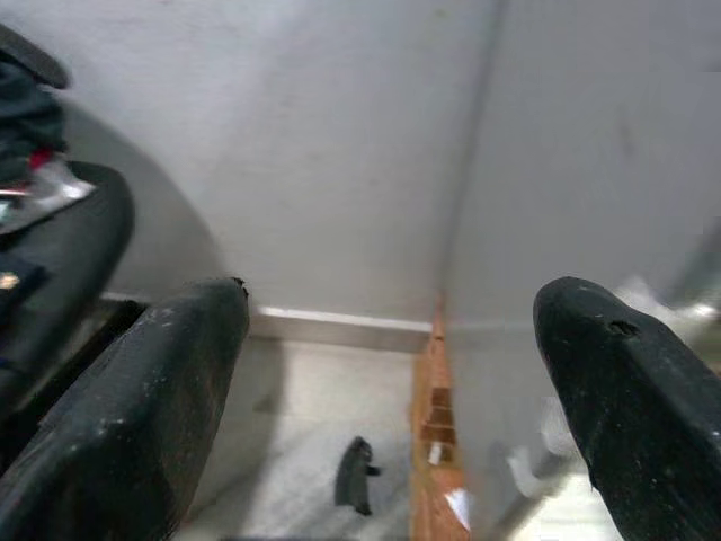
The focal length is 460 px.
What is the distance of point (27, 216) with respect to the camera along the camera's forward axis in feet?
1.744

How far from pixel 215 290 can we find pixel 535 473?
35.9cm

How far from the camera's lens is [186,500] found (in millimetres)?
73

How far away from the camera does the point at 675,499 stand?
6.1 cm

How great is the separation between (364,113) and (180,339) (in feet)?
2.028

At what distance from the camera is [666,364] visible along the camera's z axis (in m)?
0.065

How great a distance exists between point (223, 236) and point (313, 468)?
45.2 cm

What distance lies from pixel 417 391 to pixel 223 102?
605 mm

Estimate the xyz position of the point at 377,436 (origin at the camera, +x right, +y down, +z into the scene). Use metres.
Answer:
(0.025, 0.318, 0.876)

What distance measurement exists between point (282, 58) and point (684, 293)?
553mm

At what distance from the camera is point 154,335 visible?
2.72 inches

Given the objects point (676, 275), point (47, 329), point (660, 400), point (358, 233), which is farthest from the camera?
point (358, 233)

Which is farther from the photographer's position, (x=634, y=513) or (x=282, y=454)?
(x=282, y=454)

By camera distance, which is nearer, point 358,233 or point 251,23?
point 251,23

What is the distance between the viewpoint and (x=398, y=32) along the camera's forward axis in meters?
0.564

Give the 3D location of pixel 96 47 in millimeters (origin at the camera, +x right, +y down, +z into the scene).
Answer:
(-361, -298, 617)

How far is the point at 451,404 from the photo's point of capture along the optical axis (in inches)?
29.06

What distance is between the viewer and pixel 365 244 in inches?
32.21

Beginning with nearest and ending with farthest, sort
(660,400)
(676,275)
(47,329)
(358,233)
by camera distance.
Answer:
(660,400) < (676,275) < (47,329) < (358,233)

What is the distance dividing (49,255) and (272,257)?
386mm

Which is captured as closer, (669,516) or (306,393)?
(669,516)

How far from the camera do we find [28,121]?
1.737 ft

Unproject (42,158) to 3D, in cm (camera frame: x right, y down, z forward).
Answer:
(-38.9, -13.4, 55.3)
